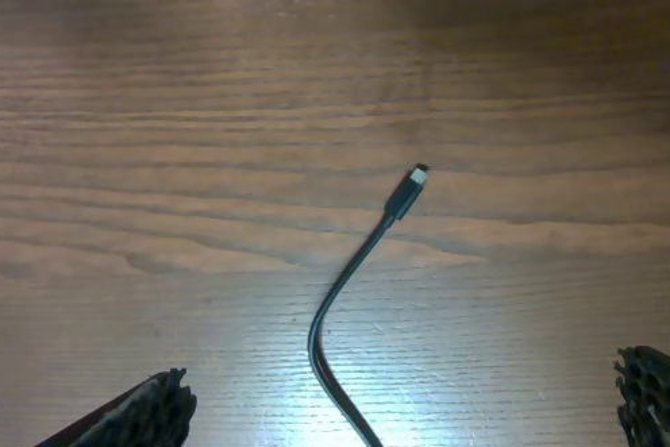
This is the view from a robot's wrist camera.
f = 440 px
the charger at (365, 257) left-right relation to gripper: left
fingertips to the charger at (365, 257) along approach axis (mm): 148
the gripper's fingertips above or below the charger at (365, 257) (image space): below
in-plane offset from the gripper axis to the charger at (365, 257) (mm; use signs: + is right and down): -14, 39
